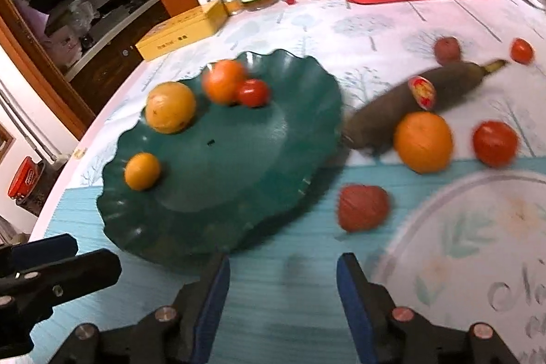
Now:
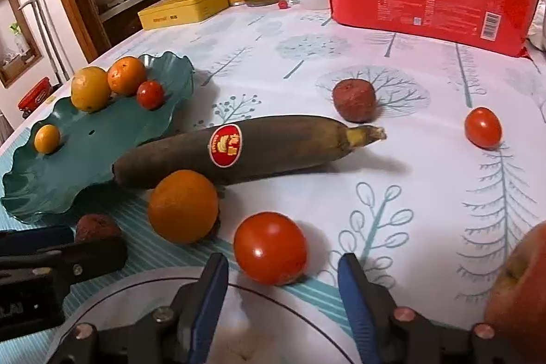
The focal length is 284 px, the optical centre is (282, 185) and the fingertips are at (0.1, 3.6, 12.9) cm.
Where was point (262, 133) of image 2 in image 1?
[441, 78]
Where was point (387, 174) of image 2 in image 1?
[498, 93]
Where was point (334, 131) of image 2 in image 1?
[478, 68]
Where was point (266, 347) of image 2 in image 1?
[525, 203]
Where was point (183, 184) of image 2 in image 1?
[431, 119]
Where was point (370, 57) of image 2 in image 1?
[416, 23]
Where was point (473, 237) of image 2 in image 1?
out of view
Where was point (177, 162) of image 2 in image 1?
[401, 112]
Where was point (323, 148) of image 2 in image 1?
[477, 80]
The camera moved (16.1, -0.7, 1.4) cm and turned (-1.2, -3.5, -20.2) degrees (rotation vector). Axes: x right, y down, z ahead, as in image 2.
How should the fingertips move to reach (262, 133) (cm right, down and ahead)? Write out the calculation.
In image 1: (441, 78)
Lens distortion: too large to triangulate
Estimated depth ≈ 15.4 cm
Right of the camera = (x − centre x) × depth / focal length = (262 − 282) × 15.4 / 284 = -1.1 cm
Down from the camera = (y − centre y) × depth / focal length = (133 − 185) × 15.4 / 284 = -2.8 cm
From the fingertips = (right, down, depth) − fingertips = (-1.1, -2.8, 15.4) − (0.1, 3.6, 12.9) = (-1.2, -6.4, 2.5) cm
Between the fingers? no
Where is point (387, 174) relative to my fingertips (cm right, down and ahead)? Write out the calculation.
In image 1: (498, 93)
Lens distortion: too large to triangulate
Estimated depth ≈ 16.4 cm
Right of the camera ≈ 6.3 cm
Down from the camera ≈ -0.7 cm
From the fingertips = (right, down, depth) − fingertips = (6.3, -0.7, 16.4) − (0.1, 3.6, 12.9) = (6.2, -4.3, 3.5) cm
Between the fingers? no
